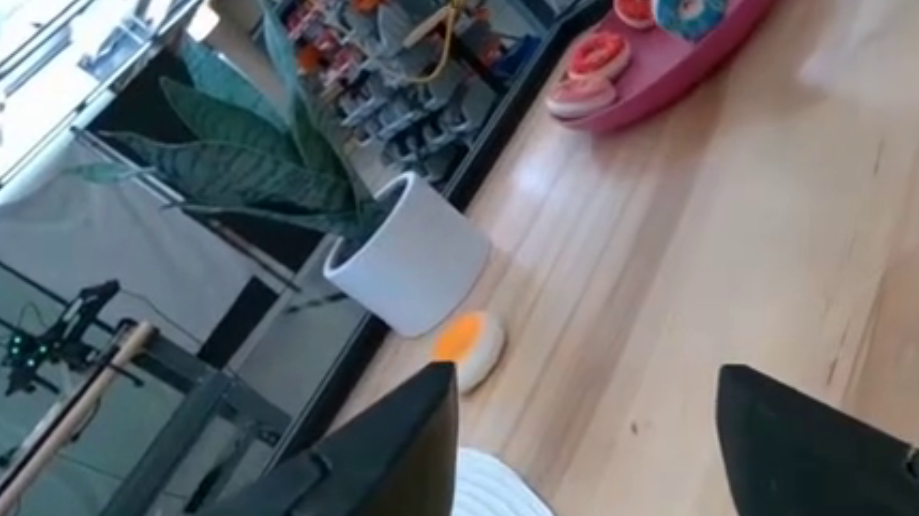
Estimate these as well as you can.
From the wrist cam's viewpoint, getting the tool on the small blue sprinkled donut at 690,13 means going up.
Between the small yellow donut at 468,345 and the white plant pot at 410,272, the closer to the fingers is the small yellow donut.
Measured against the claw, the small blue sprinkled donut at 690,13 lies right.
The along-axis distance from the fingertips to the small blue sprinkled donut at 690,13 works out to fourteen inches.
